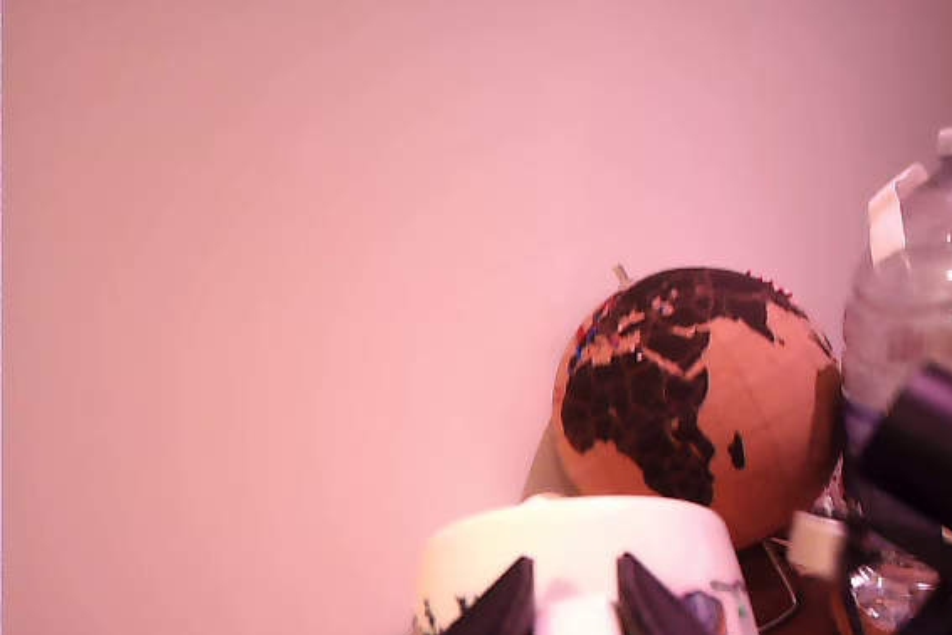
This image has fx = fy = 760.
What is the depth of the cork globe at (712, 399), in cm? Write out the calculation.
True size ~ 22.1 cm
Edges: (567, 349), (838, 443)
Size in the image = sqrt((838 - 567)**2 + (443 - 349)**2) = 287 px
Depth = focal length * true size / size in the image = 760 * 22.1 / 287 = 58.5 cm
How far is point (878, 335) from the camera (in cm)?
49.7
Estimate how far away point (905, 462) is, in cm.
32.8
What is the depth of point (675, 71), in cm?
67.4
